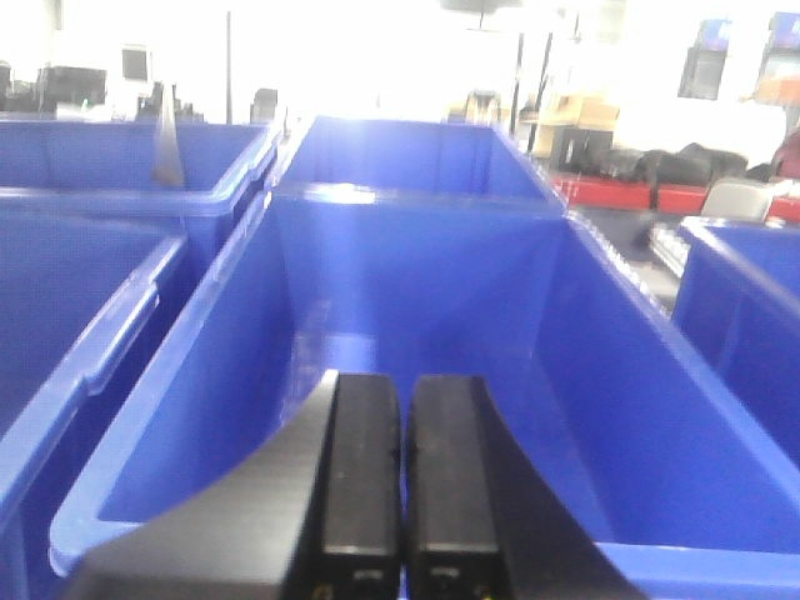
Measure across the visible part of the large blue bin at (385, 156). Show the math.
Physical size ≈ 33.6 cm
Edge pixels: (290, 148), (537, 170)
Apparent size = √((537 - 290)² + (170 - 148)²) = 248 px
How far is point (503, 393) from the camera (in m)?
0.649
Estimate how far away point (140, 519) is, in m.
0.307
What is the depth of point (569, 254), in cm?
64.8
